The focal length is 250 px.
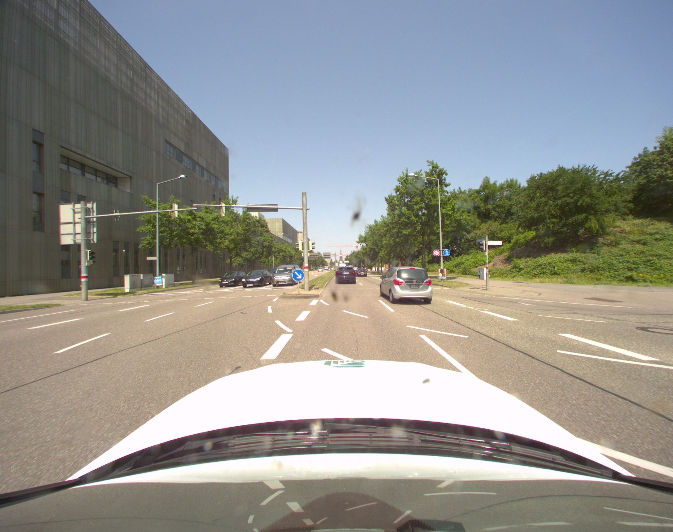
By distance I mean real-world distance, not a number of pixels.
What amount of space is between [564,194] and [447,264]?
1754 centimetres

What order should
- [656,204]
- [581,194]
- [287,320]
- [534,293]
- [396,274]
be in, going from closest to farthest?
[287,320] → [396,274] → [534,293] → [581,194] → [656,204]

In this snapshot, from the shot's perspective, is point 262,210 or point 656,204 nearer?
point 262,210

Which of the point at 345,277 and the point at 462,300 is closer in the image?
the point at 462,300

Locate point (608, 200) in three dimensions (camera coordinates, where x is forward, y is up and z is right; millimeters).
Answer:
(20682, 5161, 21920)

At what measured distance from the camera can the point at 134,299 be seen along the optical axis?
15.1 meters

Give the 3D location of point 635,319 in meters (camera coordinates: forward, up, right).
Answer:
(7.19, -1.54, 8.39)

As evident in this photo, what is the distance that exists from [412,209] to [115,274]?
31573mm

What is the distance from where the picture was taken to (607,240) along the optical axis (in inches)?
881

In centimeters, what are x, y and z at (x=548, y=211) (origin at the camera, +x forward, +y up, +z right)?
(2378, 492, 1955)

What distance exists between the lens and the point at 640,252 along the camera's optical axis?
66.1 ft

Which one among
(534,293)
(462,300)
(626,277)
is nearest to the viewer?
(462,300)

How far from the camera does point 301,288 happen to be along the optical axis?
17249 mm

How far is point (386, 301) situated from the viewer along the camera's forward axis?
11.1 metres

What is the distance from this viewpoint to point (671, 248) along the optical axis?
64.2ft

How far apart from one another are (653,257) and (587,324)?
2063 cm

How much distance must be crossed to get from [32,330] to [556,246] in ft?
115

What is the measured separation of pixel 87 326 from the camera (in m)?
7.38

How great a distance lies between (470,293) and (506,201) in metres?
31.4

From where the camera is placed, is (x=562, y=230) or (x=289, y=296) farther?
(x=562, y=230)

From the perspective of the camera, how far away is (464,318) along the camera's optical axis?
287 inches

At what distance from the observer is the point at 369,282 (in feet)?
83.4

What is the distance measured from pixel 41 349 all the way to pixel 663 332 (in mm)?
13286
